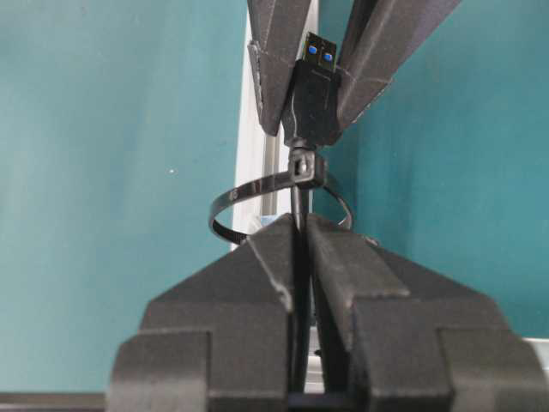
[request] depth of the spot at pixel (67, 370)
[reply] That's 21.5 centimetres.
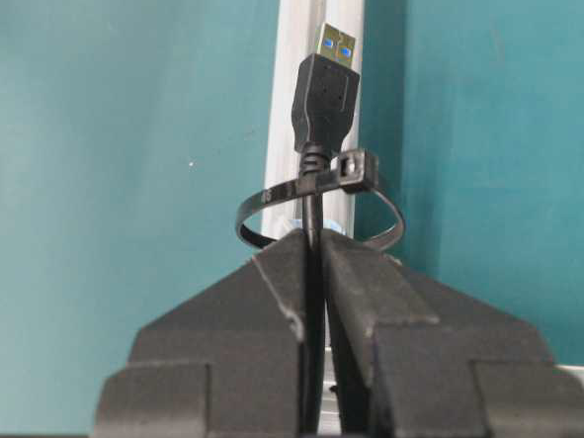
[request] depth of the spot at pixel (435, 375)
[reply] That's 7.2 centimetres.
